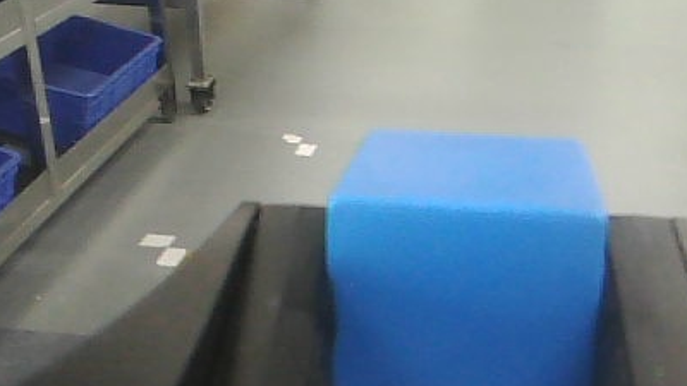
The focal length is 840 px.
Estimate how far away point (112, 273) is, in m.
1.80
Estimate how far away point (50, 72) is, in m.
2.31
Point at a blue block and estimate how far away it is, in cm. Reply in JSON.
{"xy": [466, 239], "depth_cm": 9.5}
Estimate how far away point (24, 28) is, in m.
1.72
